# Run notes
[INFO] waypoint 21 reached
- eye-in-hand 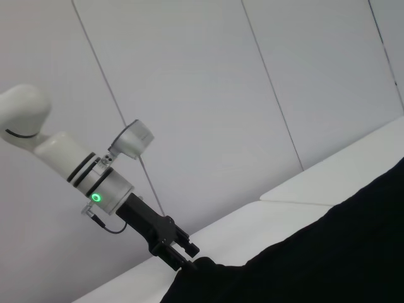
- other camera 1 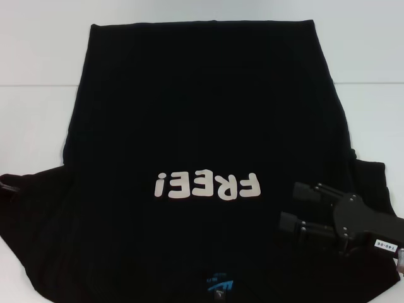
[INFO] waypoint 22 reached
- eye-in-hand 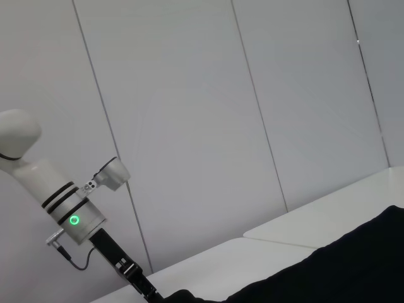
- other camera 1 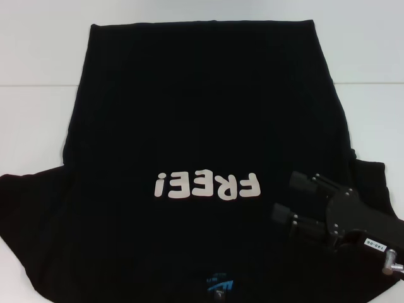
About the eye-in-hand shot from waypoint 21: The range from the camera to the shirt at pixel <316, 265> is 49.3 cm.
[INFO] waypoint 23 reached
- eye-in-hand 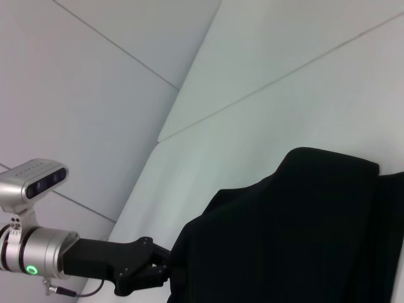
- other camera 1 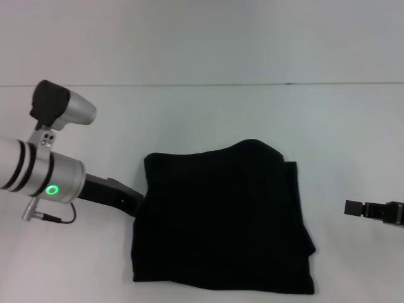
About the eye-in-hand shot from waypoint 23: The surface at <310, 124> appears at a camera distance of 43.9 cm.
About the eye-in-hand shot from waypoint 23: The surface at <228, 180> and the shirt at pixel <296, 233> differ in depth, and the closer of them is the shirt at pixel <296, 233>.
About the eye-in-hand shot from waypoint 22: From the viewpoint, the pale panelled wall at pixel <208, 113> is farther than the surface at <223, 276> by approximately 28.5 cm.
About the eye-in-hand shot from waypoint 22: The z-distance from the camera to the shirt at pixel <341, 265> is 56.7 cm.
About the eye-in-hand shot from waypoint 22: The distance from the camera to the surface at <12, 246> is 74.0 cm.
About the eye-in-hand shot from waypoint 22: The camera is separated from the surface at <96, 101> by 84.5 cm.
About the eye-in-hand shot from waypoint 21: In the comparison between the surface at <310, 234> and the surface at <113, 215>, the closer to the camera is the surface at <310, 234>.
